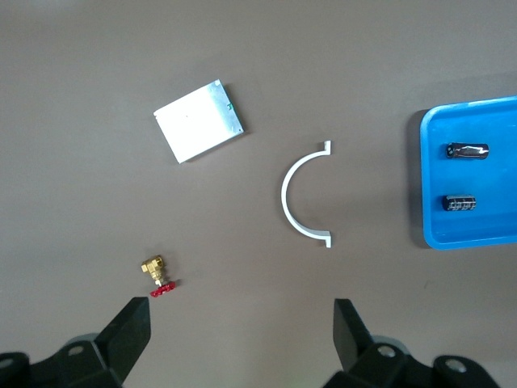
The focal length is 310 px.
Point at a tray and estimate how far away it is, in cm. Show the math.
Position in the image: (487, 121)
Endpoints: (468, 102), (472, 245)
Size in pixels = √((472 − 468)² + (245 − 102)²) = 143 px
Physical size ≈ 26.0 cm
Distance from the camera = focal length × physical size / size in pixels = 310 × 26.0 / 143 = 56.4 cm
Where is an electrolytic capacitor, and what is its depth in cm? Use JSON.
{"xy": [453, 202], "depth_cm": 56.8}
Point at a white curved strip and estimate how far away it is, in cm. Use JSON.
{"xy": [320, 234], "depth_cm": 59.4}
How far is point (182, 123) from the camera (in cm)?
54.8
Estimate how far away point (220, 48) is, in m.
0.560
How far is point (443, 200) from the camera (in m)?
0.584
